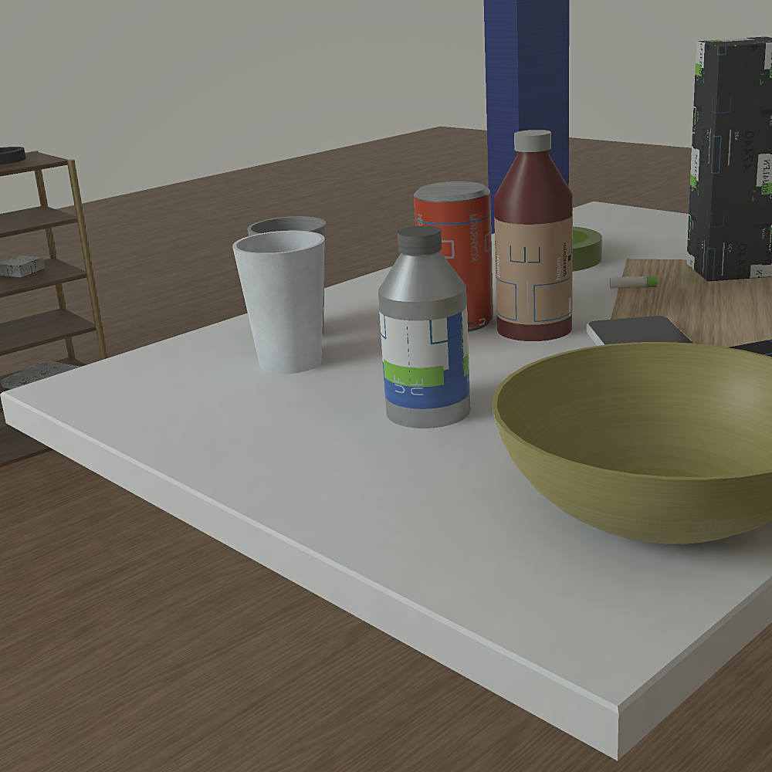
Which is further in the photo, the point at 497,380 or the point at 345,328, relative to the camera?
the point at 345,328

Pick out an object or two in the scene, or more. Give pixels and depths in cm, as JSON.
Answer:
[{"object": "cup", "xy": [284, 297], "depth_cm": 84.3}, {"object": "bowl", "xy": [646, 433], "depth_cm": 69.1}]

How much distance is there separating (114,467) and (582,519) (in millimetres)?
349

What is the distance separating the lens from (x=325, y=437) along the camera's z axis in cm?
75.5

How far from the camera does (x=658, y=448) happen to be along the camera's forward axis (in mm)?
684

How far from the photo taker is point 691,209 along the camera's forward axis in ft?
3.506

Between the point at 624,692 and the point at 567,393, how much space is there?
250 millimetres

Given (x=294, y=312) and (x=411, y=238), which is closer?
(x=411, y=238)

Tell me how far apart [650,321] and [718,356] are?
234mm

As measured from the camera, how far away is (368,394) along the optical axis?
824 millimetres

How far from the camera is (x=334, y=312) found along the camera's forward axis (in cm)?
102.0

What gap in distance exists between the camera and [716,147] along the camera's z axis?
98.9 cm

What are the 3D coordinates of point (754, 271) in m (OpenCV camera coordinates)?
(0.356, -0.111, 1.036)

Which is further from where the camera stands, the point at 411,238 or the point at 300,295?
the point at 300,295

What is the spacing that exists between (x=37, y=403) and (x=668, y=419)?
1.587 feet

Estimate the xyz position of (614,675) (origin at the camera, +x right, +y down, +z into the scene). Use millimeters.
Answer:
(105, 133, 490)

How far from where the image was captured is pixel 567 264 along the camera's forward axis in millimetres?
898

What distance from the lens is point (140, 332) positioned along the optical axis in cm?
343.3
